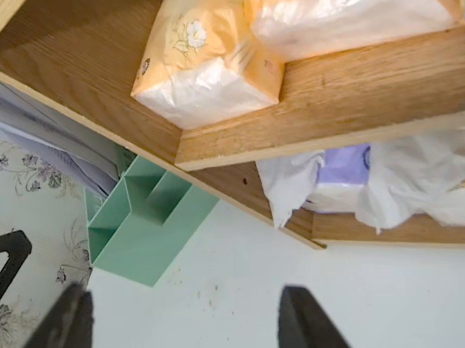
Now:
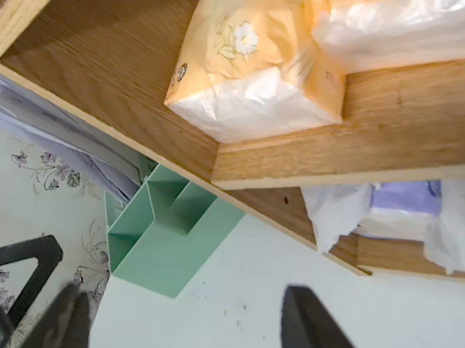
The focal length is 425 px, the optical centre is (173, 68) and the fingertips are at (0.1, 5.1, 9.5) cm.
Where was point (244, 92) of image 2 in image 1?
[195, 80]
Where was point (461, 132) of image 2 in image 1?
[366, 104]
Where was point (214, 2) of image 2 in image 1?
[172, 4]
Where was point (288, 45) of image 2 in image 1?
[231, 38]
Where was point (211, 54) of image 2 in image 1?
[168, 48]
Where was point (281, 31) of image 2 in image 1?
[225, 26]
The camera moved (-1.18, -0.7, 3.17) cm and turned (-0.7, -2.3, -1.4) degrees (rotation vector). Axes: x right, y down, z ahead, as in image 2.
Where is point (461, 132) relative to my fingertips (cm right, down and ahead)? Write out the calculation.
Same point in image 1: (366, 104)
Lens distortion: small
With the camera's turn undone = (366, 104) rotated by (0.7, 2.3, 1.4) degrees = (386, 104)
Disparity in x = 386 - 461 = -75 px
Pixels from centre = 386 - 173 = 213 px
Depth = (focal length * move right - pixels from centre * move ahead) / disparity = (425 * (-1.18) - 213 * 3.17) / (-75) = (-501.5 - 675.21) / (-75) = -1176.71 / (-75) = 15.7 cm
Right of the camera ~ 10.7 cm
Down from the camera ~ 2.2 cm
From the fingertips = (right, down, depth) - fingertips = (10.7, 2.2, 15.7) - (0.1, 5.1, 9.5) = (10.6, -2.9, 6.2) cm
Between the fingers? no
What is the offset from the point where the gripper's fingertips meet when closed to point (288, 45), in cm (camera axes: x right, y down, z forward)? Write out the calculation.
Same point in image 1: (231, 38)
Lens distortion: small
With the camera's turn undone = (231, 38) rotated by (0.7, 2.3, 1.4) degrees = (249, 34)
Disparity in x = 249 - 288 = -39 px
Pixels from centre = 249 - 173 = 76 px
Depth = (focal length * move right - pixels from centre * move ahead) / disparity = (425 * (-1.18) - 76 * 3.17) / (-39) = (-501.5 - 240.92) / (-39) = -742.42 / (-39) = 19.0 cm
Right of the camera = (x - centre x) * depth / focal length = (288 - 173) * 19.0 / 425 = 5.1 cm
Down from the camera = (y - centre y) * depth / focal length = (45 - 68) * 19.0 / 425 = -1.0 cm
From the fingertips = (right, down, depth) - fingertips = (5.1, -1.0, 19.0) - (0.1, 5.1, 9.5) = (5.0, -6.1, 9.5) cm
Between the fingers? no
